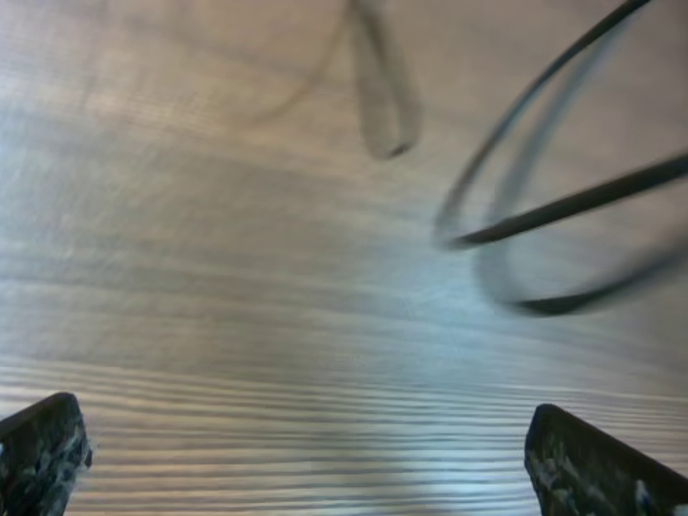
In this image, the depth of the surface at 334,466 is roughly 298mm.
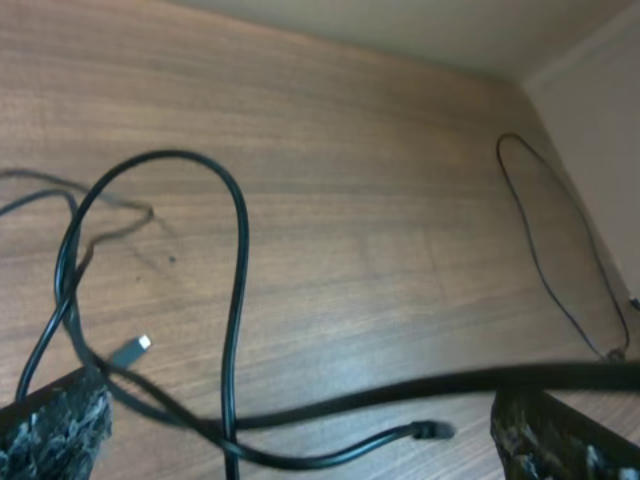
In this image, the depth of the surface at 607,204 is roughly 797mm.
